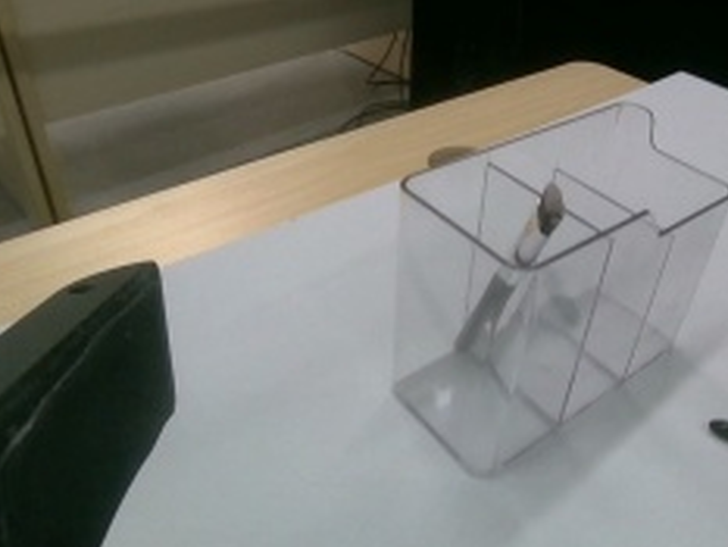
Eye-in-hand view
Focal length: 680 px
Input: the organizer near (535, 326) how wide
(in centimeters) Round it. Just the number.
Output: 15
